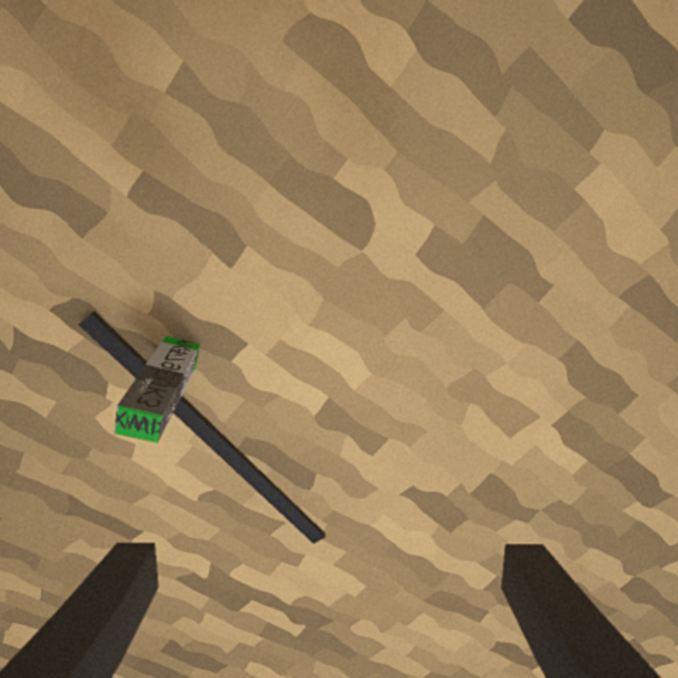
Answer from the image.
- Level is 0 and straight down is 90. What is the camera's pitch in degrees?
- 64°
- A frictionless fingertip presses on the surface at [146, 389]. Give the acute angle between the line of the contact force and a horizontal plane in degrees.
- 0°
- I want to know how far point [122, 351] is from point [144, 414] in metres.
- 0.075 m
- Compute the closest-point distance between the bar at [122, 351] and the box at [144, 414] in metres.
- 0.008 m
